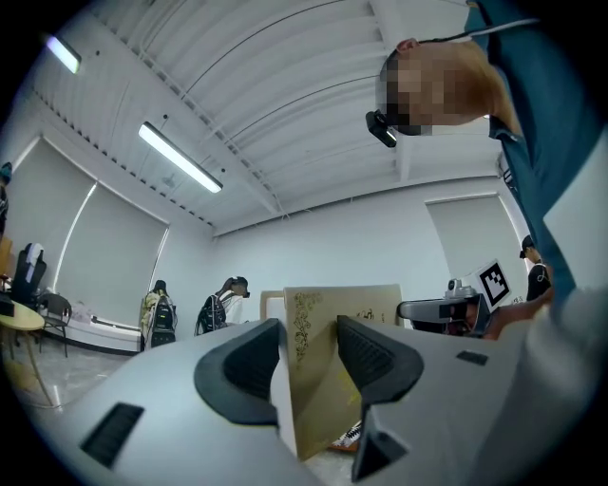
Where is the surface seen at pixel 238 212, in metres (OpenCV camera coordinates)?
(-1.270, -0.647, 2.531)

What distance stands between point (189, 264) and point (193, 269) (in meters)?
0.13

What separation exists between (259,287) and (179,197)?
223.7 cm

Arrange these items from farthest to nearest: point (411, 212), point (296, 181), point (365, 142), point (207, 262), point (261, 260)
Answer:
point (207, 262) > point (261, 260) > point (296, 181) > point (411, 212) > point (365, 142)

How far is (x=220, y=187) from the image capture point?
4.948 ft

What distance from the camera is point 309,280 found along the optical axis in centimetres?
178.7

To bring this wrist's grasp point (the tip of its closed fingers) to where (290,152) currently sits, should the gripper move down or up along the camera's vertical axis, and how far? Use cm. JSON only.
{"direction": "up", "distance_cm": 115.0}

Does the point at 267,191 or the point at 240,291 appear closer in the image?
the point at 240,291

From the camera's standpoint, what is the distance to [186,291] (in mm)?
2327

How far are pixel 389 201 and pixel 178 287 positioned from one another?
12.830 ft

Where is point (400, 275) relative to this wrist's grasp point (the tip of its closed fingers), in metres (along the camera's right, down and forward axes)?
(0.995, 0.262, 1.236)

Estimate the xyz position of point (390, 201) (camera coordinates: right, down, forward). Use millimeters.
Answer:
(1139, -598, 1711)

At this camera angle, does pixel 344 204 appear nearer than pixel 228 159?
No

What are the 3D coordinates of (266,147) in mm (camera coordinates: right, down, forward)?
(-452, -1134, 1420)

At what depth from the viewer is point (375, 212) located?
5.745 feet

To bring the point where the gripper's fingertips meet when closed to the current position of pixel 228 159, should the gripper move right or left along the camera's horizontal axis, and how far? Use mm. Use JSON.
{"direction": "left", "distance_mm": 908}

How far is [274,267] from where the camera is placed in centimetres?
210.4

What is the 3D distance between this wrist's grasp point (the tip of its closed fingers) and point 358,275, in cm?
158.1

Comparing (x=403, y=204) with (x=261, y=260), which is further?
(x=261, y=260)

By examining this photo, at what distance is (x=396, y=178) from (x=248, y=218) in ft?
8.16

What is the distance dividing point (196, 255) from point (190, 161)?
7.221 feet

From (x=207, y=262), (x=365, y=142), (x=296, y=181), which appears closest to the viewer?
(x=365, y=142)

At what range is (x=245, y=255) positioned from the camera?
8.099ft

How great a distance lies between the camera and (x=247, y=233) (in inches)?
106.26

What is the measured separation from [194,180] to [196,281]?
2.02m

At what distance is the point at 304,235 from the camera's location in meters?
2.09

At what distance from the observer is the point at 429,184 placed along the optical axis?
154.3cm
